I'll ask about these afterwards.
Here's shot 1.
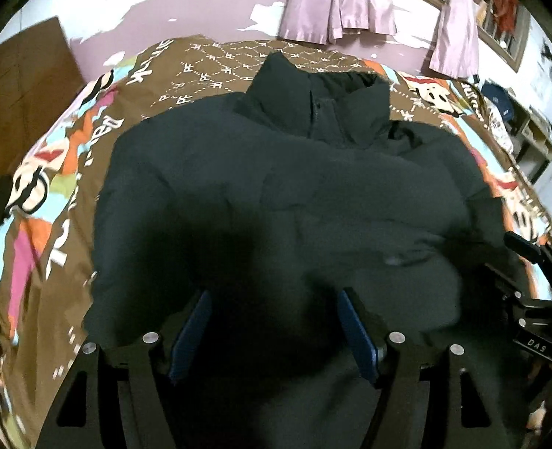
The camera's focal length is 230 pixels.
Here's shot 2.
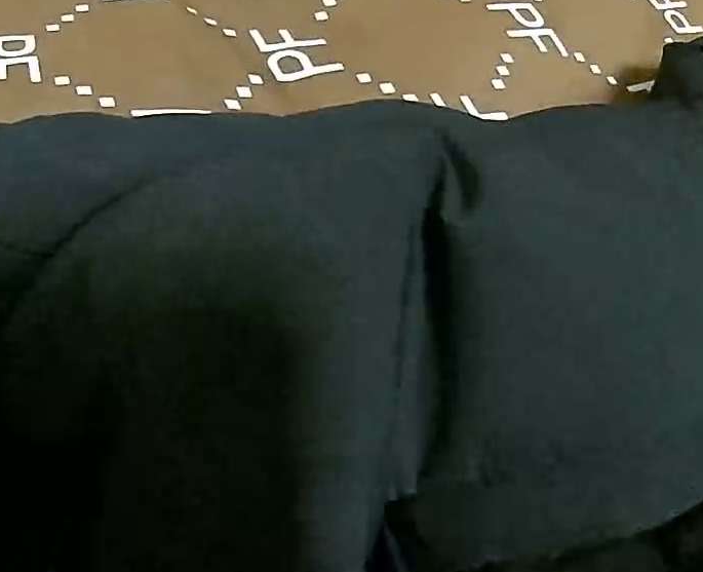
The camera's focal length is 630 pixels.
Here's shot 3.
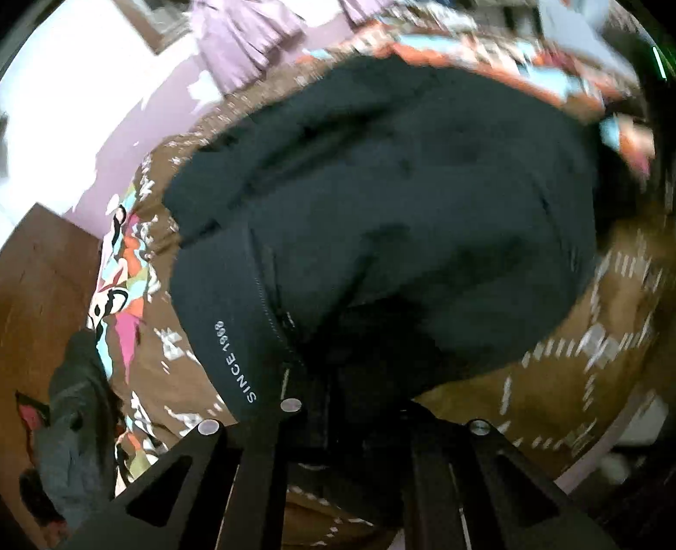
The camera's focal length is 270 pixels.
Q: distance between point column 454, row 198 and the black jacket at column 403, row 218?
0.039 metres.
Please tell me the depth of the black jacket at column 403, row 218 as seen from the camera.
0.155 metres.
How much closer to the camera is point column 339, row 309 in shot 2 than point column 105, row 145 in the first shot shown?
0.188 metres.
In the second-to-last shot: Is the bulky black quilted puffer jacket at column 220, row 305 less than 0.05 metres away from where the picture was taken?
Nope.
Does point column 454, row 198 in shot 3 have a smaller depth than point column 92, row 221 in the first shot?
Yep.
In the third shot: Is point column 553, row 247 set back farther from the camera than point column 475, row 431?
Yep.
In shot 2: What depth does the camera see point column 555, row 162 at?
0.131 metres.
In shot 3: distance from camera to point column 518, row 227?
0.138 metres.
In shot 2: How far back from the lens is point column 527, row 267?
0.113 metres.
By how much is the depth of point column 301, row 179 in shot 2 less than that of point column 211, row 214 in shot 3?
0.171 metres.
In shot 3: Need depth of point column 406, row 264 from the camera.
0.142 metres.
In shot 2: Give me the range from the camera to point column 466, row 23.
0.243 metres.
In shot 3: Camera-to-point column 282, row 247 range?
0.172 metres.
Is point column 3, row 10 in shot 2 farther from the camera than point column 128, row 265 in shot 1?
Yep.
